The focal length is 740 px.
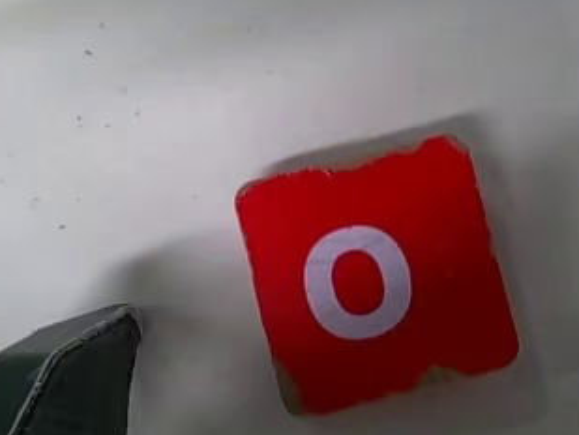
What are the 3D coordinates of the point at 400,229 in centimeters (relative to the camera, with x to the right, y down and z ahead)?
(1.5, 0.2, 10.1)

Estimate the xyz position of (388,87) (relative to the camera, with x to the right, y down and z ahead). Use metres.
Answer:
(0.016, -0.020, 0.119)

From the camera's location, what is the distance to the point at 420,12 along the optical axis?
0.393ft

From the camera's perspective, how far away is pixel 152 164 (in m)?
0.120

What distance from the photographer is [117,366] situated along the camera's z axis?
91 millimetres

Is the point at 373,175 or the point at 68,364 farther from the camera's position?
the point at 373,175

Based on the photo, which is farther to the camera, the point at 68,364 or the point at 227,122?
the point at 227,122

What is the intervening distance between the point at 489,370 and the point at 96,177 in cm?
6.7

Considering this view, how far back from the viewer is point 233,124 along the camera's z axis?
0.393 ft

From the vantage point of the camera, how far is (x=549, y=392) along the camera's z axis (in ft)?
0.358

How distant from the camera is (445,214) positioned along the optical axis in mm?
100

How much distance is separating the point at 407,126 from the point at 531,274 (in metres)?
0.030

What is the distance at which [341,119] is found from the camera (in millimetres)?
119

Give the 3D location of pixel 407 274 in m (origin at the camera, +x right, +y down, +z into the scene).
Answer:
(0.016, 0.008, 0.100)

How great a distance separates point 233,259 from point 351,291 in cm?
2.4

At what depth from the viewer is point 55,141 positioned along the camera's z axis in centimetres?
12.2

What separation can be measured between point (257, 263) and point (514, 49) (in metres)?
0.054

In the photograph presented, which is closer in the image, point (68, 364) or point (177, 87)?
point (68, 364)

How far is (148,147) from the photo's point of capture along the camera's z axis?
12.0cm

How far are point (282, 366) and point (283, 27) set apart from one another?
0.055 m

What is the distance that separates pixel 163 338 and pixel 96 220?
0.022m
